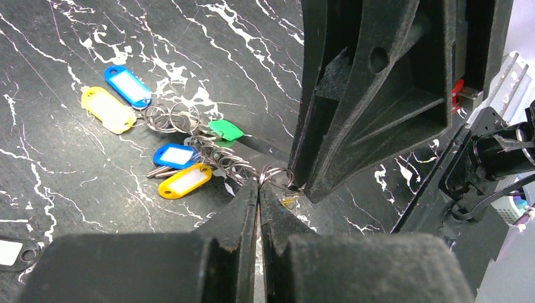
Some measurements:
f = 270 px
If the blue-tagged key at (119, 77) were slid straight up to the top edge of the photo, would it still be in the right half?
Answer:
no
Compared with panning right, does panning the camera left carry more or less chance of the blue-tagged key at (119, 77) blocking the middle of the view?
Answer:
more
